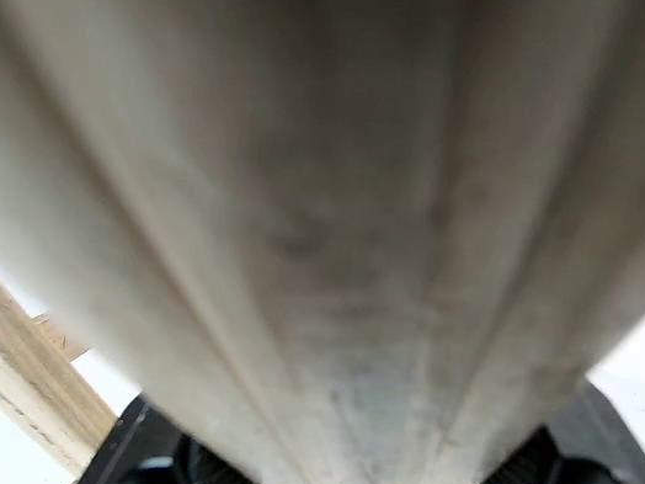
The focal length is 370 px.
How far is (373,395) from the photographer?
0.05 metres

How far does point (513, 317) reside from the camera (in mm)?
45

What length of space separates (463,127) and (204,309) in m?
0.04

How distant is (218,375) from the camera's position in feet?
0.18

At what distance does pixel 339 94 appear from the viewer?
0.04 metres

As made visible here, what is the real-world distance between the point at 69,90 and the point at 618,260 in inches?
2.50

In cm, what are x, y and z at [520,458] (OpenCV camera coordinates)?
(3.1, 3.4, 5.4)

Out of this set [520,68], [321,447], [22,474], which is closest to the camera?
[520,68]

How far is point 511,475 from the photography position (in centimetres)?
5.6

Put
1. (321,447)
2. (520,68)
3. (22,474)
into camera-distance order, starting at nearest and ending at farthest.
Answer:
(520,68)
(321,447)
(22,474)

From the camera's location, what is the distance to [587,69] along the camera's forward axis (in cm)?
3.7

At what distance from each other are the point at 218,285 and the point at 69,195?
1.9 cm

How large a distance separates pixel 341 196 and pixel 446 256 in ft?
0.05

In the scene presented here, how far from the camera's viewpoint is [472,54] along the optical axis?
0.04 meters

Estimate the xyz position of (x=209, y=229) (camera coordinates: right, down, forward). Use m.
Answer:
(-0.013, -0.001, 0.045)

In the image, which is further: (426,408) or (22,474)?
(22,474)

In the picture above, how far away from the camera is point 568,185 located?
4.0 cm

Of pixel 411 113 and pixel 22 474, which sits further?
pixel 22 474

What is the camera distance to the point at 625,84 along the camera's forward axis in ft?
0.12

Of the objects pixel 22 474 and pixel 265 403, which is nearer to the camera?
pixel 265 403

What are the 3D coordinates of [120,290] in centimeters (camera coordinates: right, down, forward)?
(-2.6, 0.6, 5.0)

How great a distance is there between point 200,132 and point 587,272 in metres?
0.05
